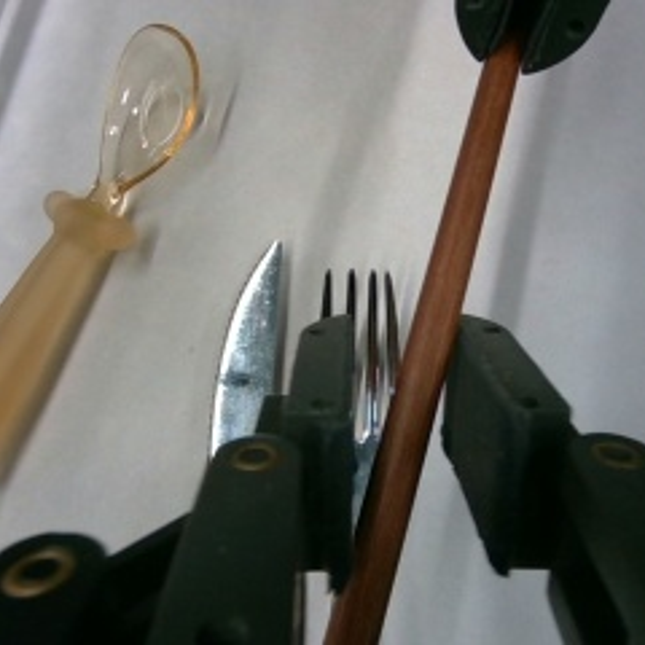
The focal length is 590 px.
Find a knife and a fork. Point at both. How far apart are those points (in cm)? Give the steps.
Knife: pixel (245, 358), depth ≈ 15.2 cm
Fork: pixel (372, 377), depth ≈ 14.6 cm
Gap across the image ≈ 3.3 cm
Depth gap = 15.2 - 14.6 = 0.6 cm
Total distance = sqrt(gap across the image^2 + depth gap^2) = sqrt(3.3^2 + 0.6^2) = 3.4 cm
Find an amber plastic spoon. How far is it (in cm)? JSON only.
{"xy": [36, 323], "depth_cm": 14.7}
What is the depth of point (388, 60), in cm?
16.7
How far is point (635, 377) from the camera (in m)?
0.147
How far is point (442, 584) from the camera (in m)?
0.140
